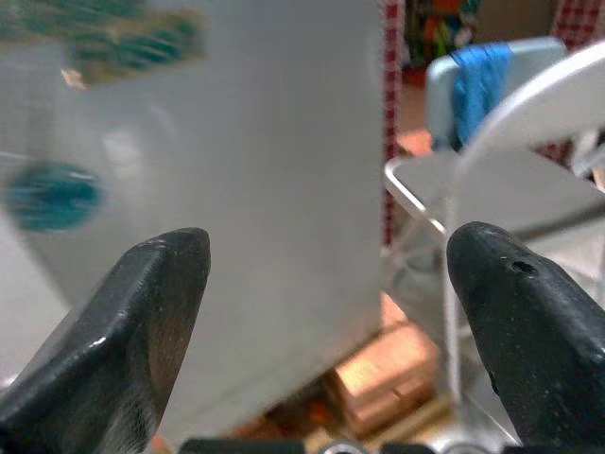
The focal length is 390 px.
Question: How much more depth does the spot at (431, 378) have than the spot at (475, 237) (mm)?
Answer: 744 millimetres

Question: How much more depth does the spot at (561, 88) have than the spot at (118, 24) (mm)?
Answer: 174 millimetres

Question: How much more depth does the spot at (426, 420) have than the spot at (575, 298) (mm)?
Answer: 783 millimetres

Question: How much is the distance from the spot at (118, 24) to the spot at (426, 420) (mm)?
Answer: 898 millimetres

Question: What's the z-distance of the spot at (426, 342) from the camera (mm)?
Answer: 808 millimetres

